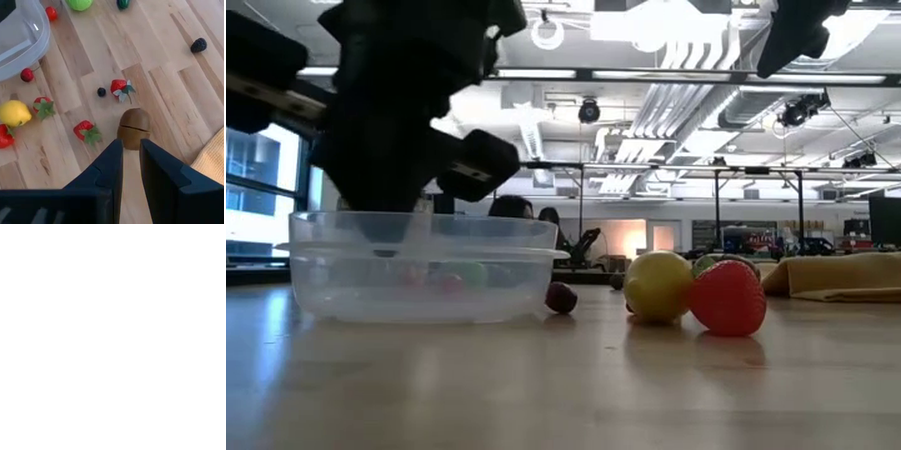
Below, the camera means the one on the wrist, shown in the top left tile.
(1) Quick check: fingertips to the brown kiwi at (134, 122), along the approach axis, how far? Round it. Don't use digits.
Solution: Eighteen centimetres
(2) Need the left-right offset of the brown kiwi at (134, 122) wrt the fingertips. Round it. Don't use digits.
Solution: Right by two centimetres
